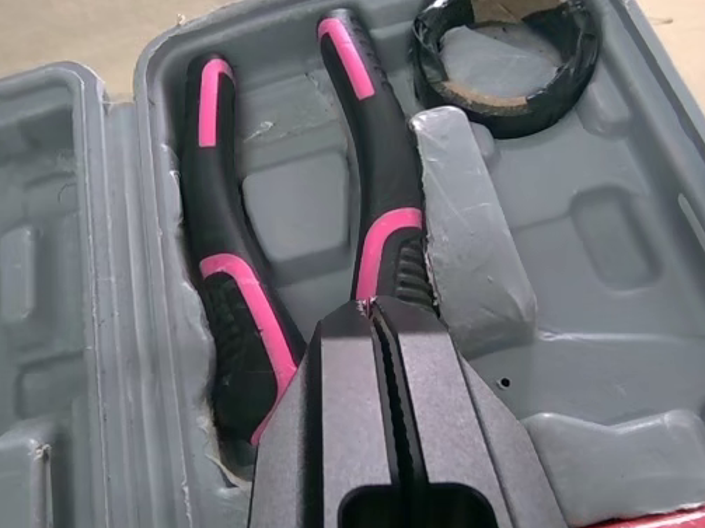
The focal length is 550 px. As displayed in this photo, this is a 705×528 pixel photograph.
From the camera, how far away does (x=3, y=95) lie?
0.139 metres

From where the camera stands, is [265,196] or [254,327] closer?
[254,327]

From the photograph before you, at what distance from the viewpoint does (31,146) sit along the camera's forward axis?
14.4 cm

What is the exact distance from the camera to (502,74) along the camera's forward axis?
0.142 m

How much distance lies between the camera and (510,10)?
0.147 meters

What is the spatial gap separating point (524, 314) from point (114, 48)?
14.9 cm

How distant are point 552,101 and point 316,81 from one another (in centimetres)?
6.2

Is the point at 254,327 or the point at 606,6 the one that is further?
the point at 606,6

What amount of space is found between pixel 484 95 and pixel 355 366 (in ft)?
0.296

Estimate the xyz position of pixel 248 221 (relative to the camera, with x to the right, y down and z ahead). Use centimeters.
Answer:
(-2.6, -1.0, 13.6)

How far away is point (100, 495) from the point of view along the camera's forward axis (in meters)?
0.103

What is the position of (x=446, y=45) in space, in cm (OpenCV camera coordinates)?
(2.4, -5.7, 14.4)

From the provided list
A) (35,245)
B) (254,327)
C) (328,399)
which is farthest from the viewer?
(35,245)

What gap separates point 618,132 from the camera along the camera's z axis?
0.131 metres

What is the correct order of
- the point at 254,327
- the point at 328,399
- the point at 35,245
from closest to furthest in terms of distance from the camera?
the point at 328,399 < the point at 254,327 < the point at 35,245

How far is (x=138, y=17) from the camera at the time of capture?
6.96 inches

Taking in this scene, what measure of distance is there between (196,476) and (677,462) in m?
0.089

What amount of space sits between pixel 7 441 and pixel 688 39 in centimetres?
19.5

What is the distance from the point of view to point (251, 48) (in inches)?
5.82

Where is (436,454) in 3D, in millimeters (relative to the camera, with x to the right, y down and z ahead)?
(9, 21, 61)

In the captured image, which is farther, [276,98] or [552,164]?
[276,98]

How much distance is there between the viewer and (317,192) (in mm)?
140

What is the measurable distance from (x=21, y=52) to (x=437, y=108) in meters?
0.141
